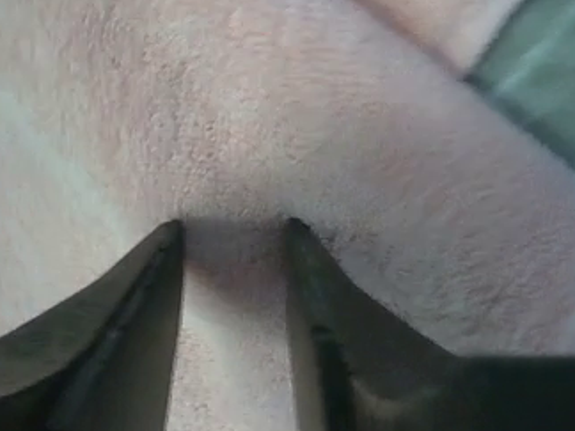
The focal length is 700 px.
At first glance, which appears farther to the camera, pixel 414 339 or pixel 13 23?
pixel 13 23

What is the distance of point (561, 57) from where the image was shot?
0.126 metres

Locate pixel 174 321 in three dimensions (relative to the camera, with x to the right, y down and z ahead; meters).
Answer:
(-0.022, 0.021, 0.139)

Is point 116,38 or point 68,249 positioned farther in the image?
point 68,249

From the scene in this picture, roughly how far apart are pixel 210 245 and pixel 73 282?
0.044 metres

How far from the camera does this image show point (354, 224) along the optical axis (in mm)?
146

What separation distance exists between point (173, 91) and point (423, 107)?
2.05 inches

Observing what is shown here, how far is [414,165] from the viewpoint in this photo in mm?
138

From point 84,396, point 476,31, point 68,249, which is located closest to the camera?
point 84,396

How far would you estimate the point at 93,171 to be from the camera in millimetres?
162

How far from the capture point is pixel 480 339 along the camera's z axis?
147 mm

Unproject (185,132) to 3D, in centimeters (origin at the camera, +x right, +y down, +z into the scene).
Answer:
(-2.2, -1.8, 14.9)

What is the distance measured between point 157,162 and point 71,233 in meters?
0.035

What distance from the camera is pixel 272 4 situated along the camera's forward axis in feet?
0.438

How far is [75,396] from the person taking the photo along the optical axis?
6.8cm

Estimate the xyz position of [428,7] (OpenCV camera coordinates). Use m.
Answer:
(0.026, -0.039, 0.129)

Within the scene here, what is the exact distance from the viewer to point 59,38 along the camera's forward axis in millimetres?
150

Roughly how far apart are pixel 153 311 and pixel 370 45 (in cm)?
6.4

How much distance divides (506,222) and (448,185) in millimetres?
13

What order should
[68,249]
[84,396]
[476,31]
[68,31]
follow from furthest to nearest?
[68,249], [68,31], [476,31], [84,396]

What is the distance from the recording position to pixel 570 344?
0.472 feet

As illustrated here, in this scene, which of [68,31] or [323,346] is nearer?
[323,346]
